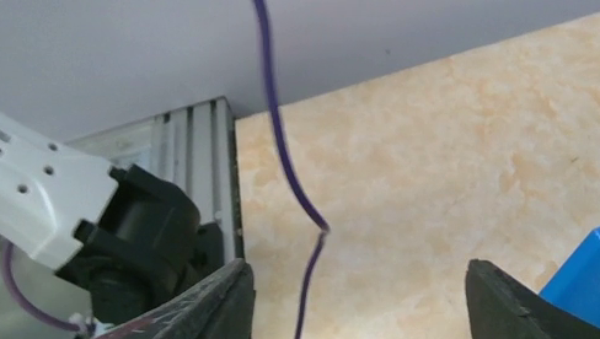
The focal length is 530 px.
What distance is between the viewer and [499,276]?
0.12 metres

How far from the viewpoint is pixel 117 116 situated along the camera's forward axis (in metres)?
0.69

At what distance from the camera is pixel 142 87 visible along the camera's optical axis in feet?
2.20

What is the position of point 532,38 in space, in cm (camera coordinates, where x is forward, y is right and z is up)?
(60.0, 27.3, 15.5)

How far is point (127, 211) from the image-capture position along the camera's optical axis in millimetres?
366

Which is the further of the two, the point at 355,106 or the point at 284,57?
the point at 284,57

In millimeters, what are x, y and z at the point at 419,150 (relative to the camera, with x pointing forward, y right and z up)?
(527, 121, 19)

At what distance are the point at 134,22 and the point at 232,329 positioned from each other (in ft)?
1.82

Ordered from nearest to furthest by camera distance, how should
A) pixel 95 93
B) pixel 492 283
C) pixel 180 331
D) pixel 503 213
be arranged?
pixel 180 331 < pixel 492 283 < pixel 503 213 < pixel 95 93

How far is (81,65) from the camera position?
0.65m

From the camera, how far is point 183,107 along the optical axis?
2.275 feet

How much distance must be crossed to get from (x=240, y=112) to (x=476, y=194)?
0.35 m

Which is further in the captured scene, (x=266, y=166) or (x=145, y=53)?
(x=145, y=53)

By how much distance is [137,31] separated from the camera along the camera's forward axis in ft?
2.05

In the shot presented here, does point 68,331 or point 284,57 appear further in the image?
point 284,57

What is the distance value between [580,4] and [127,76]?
0.57 m

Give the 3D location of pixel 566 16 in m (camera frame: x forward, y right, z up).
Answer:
(0.656, 0.344, 0.199)

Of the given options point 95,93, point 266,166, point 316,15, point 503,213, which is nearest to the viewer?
point 503,213

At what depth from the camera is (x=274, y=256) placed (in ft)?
1.60

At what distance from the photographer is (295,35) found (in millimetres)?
643

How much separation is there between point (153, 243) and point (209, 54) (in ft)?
1.12

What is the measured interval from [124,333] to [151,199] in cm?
28.6

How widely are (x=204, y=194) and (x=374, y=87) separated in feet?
0.74
